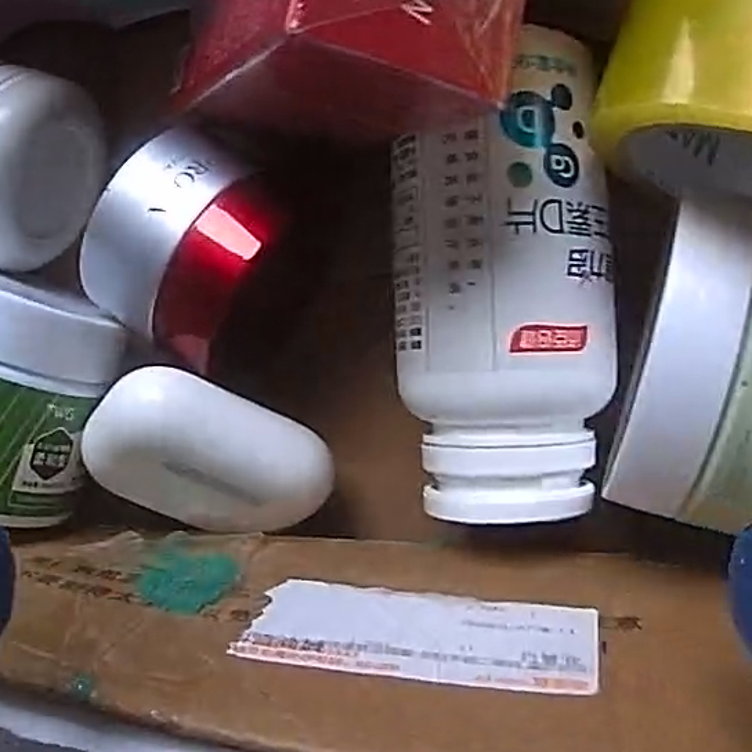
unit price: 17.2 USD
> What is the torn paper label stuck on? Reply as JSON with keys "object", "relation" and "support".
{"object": "torn paper label", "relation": "on", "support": "brown cardboard"}
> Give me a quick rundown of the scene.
A close view of assorted small containers crowded together above a strip of brown cardboard. There's a white bottle with its cap toward the bottom of the view, a silver-and-red container, a smooth white rounded case, a green tub with a white lid, and a red box and a yellow item along the top. The cardboard has a torn white label and some green smears.
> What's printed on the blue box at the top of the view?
That box is red, not blue; a white "N" is visible.
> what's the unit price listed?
The unit price is 17.2 USD.
> Quick question, how long is the white pill-shaped case located at (214, 451)? Use inches.
~2.2 inches.
